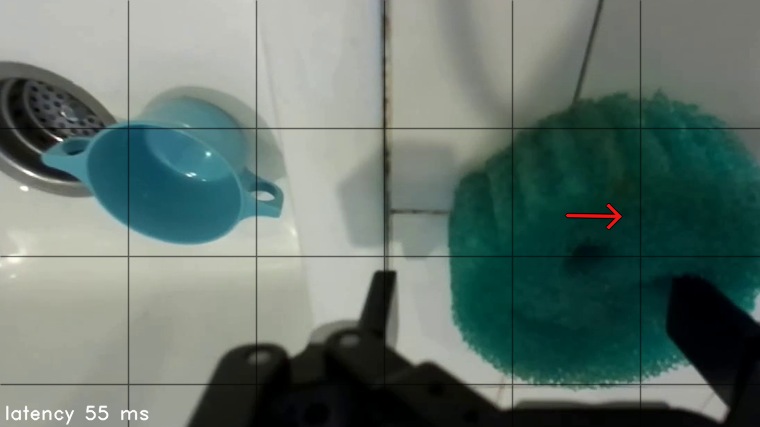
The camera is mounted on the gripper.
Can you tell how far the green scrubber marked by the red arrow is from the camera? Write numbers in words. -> one hundred twenty-six millimetres
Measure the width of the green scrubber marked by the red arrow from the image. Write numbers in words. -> ninety-six millimetres
